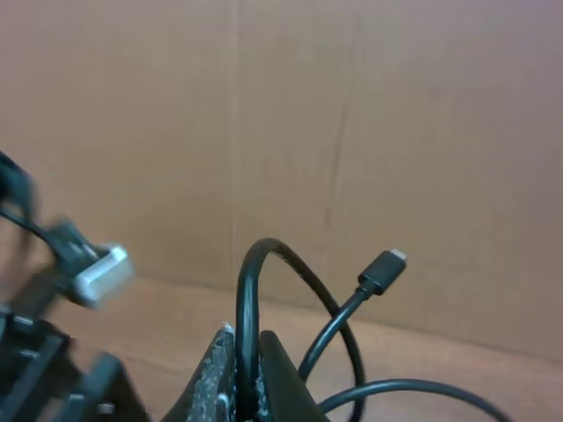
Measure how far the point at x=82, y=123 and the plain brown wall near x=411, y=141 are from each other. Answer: 45.9 centimetres
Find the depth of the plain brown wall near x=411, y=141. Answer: 45.8 centimetres
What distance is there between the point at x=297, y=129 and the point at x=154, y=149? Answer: 21.6 centimetres
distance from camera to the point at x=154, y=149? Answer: 54.5 centimetres
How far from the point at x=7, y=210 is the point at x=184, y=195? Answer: 38.0 centimetres
